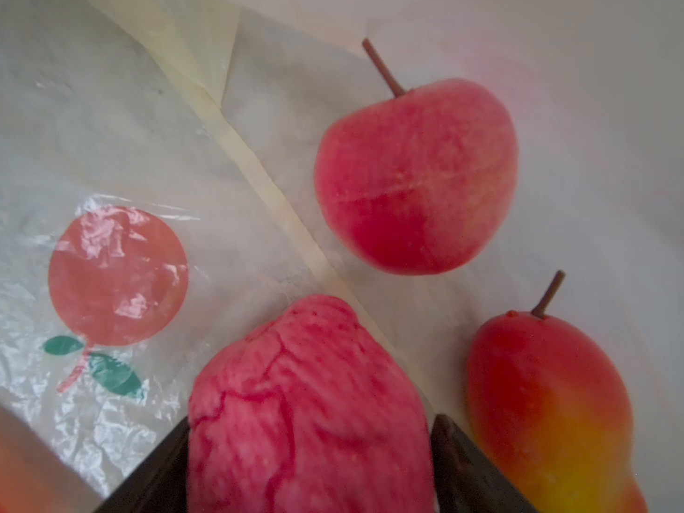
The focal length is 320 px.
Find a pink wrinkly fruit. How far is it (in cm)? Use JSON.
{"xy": [307, 418], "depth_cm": 6.7}
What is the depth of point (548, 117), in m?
0.17
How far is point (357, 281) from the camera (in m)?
0.14
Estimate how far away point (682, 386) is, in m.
0.19
